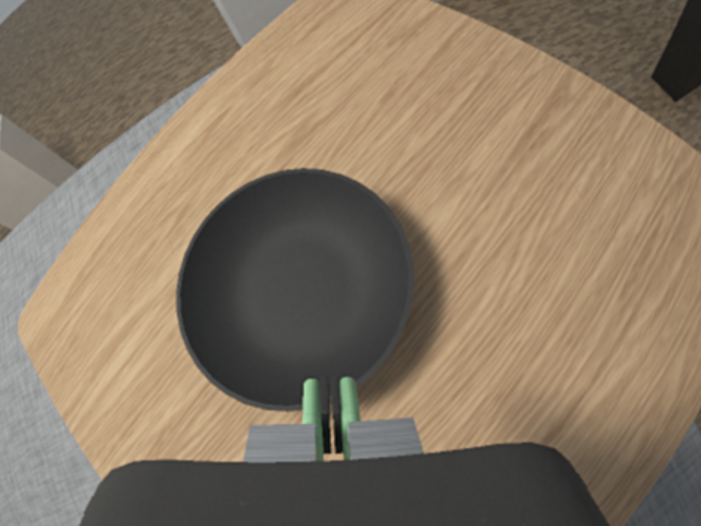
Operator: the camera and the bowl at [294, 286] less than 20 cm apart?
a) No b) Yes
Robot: a
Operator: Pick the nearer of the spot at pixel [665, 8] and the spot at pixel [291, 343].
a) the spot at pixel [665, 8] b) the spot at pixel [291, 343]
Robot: b
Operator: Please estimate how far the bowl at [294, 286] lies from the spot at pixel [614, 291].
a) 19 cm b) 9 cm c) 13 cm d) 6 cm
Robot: a
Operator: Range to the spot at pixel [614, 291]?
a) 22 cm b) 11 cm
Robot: a
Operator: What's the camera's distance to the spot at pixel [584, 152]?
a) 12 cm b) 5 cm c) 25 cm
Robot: c
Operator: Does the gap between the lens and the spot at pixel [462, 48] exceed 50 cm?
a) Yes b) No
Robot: b
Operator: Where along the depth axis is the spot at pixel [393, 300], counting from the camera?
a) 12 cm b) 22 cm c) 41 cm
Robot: b
